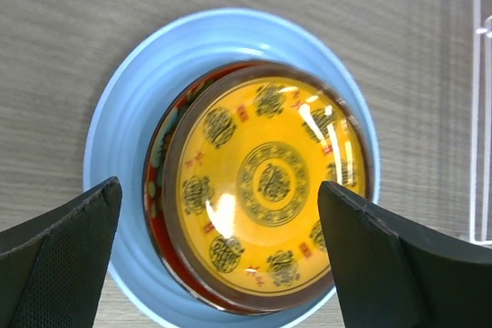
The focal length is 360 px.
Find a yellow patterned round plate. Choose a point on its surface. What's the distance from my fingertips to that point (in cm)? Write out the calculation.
Where the fingertips would meet: pixel (223, 187), depth ≈ 14.9 cm
Yellow patterned round plate: pixel (267, 133), depth ≈ 22.9 cm
Ahead = object depth − fingertip depth = 22.9 − 14.9 = 8.0 cm
Right of the fingertips ≈ 2.7 cm
Down from the fingertips ≈ -2.5 cm
Distance = √(ahead² + right² + down²) = √(8.0² + 2.7² + (-2.5)²) = 8.8 cm
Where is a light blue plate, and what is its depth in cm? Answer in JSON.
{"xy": [200, 42], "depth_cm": 21.6}
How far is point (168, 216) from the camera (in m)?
0.19
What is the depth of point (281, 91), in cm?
23.0
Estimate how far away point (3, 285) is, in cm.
6.9
